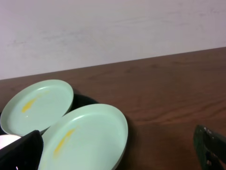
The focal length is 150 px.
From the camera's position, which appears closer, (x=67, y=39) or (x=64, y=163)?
(x=64, y=163)

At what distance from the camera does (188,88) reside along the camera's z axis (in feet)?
1.29

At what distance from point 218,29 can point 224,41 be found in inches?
2.02

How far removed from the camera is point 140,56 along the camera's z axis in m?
0.58

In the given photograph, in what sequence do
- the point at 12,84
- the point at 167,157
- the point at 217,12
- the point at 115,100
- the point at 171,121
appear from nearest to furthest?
the point at 167,157, the point at 171,121, the point at 115,100, the point at 217,12, the point at 12,84

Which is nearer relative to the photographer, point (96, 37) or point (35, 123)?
point (35, 123)

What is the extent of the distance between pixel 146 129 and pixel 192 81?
0.684 feet

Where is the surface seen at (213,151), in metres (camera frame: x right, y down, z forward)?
(0.051, 0.034, 0.076)

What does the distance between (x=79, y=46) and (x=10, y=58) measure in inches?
11.67

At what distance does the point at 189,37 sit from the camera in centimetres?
53.6

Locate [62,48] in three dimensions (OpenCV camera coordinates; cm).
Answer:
(-19.1, -13.7, 58.1)

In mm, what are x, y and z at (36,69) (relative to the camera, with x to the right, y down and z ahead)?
(-319, -66, 635)

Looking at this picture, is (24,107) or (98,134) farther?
(24,107)

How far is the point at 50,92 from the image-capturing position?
440mm

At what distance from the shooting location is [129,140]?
29.3cm

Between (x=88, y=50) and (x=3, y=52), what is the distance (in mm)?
343

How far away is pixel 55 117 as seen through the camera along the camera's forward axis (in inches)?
14.40

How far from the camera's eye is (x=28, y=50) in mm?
590

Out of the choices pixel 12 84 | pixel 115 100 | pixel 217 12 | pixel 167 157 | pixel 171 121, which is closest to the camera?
pixel 167 157

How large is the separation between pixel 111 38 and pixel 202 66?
0.31 m

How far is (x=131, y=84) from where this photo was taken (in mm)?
458

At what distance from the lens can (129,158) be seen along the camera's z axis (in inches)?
10.33

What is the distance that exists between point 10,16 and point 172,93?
583 millimetres
